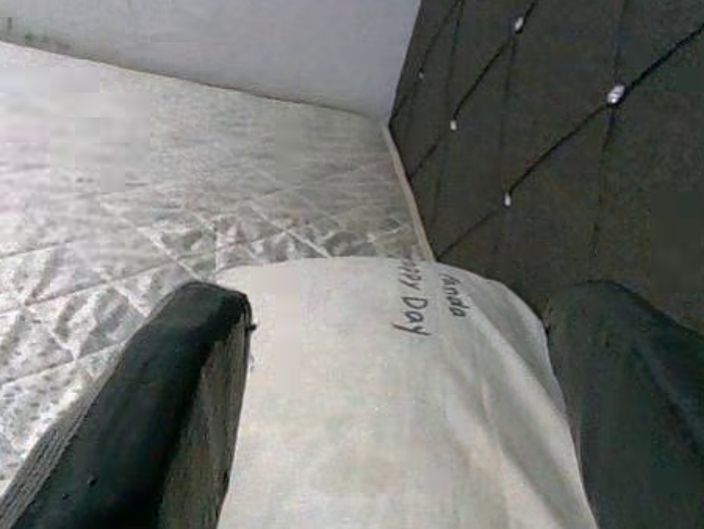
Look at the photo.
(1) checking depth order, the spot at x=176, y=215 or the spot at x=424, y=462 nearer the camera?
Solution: spot at x=424, y=462
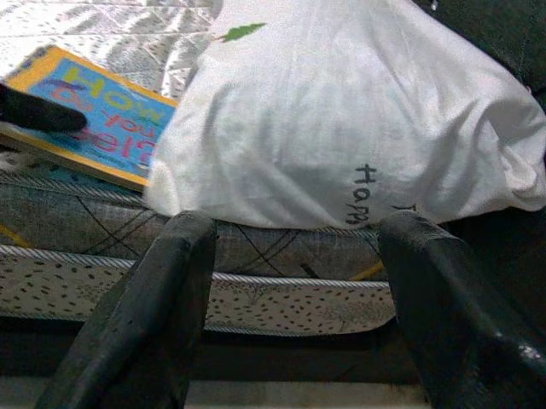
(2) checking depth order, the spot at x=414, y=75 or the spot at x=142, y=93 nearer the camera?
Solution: spot at x=414, y=75
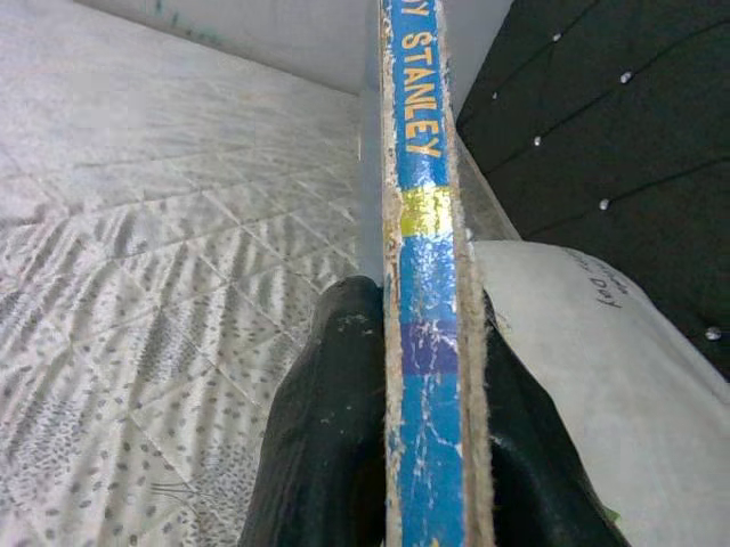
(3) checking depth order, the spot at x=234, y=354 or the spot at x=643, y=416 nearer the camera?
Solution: spot at x=643, y=416
